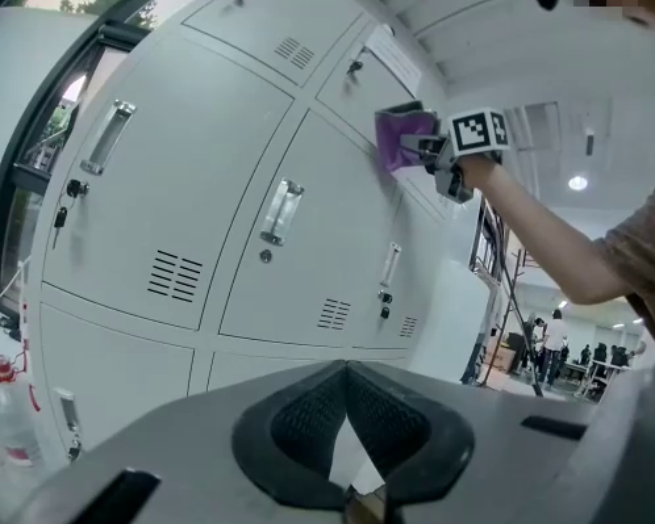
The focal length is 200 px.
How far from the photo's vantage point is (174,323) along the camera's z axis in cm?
24.9

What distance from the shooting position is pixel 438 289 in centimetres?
61.0

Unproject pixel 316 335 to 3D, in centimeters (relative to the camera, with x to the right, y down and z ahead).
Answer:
(-2.3, 14.7, 38.1)

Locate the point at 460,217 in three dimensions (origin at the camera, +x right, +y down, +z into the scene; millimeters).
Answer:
(623, -215, 806)

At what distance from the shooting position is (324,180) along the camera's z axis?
1.153 ft

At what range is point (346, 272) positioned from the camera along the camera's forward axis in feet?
1.320

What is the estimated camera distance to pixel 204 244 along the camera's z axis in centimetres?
26.4

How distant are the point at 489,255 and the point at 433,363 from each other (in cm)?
398.5

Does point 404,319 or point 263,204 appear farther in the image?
point 404,319

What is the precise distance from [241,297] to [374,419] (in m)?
0.278

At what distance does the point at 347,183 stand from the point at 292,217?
0.138 m

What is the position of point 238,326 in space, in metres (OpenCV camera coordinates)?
(-0.146, 0.104, 0.302)

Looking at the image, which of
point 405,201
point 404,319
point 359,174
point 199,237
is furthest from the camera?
point 404,319

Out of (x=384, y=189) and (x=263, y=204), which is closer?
(x=263, y=204)

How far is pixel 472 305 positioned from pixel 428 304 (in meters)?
0.321

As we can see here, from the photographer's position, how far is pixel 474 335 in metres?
0.792

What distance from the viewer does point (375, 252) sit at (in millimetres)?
438

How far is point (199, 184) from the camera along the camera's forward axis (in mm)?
248

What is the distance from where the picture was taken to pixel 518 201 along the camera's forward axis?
23.2cm

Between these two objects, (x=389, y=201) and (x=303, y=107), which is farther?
(x=389, y=201)

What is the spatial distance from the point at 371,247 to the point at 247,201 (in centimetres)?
26.9

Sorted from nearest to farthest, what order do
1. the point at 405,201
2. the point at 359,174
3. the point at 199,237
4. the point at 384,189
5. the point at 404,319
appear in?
the point at 199,237 → the point at 359,174 → the point at 384,189 → the point at 405,201 → the point at 404,319

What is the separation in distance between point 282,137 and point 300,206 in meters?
0.123
